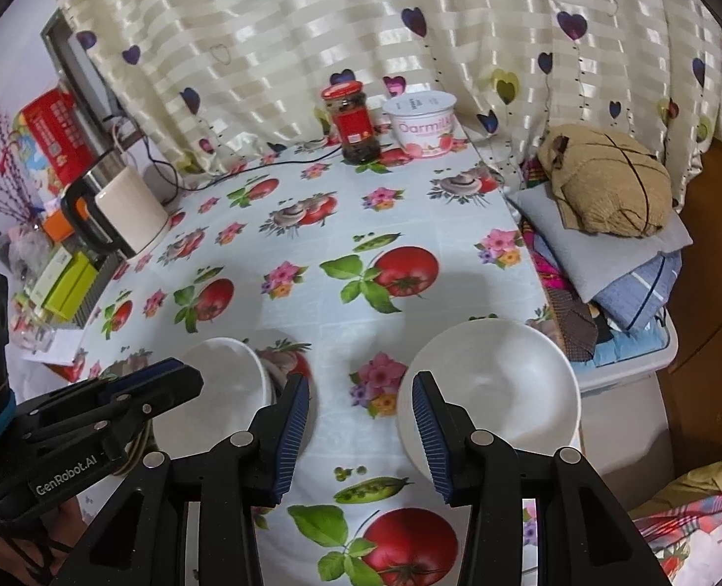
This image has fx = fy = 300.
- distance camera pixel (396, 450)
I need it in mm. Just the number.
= 203
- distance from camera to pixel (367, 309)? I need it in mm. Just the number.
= 289
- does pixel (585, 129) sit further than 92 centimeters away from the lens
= no
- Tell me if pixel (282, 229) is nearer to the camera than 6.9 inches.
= no
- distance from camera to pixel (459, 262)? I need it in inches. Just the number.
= 11.5
